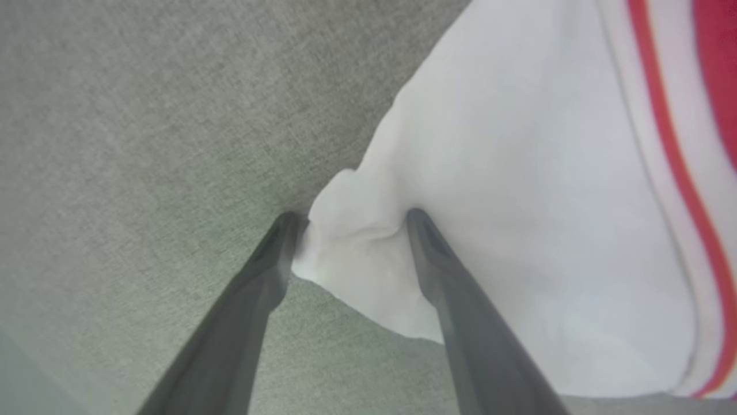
How far back from the lens is the spot at (167, 241) (inches)?
4.2 inches
Depth estimate for the spot at (69, 152), please. In inches, please.
3.9 inches
Looking at this photo, what's the depth of the spot at (475, 95) (inches)?
2.9 inches
How far does the camera sit from the spot at (197, 116) (inches)?
3.4 inches
please estimate depth for the spot at (621, 237)
In inches, please.
3.1 inches
Compute the depth of the spot at (154, 29) in camera coordinates. In inches, please.
3.2 inches
does the camera sit more than 8 inches from the spot at (156, 148)
no
